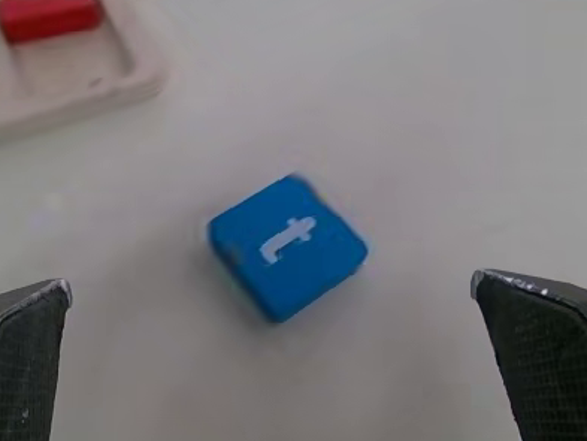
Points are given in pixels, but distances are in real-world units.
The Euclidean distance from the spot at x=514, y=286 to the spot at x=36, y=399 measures 0.074m.
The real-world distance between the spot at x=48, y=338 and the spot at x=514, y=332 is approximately 0.072m.
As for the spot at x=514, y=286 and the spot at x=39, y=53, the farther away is the spot at x=39, y=53.
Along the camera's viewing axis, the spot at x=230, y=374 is 0.135m out.
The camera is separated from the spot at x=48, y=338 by 0.086m.
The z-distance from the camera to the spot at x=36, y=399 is 0.079m.
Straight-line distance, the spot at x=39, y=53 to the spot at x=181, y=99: 0.049m.
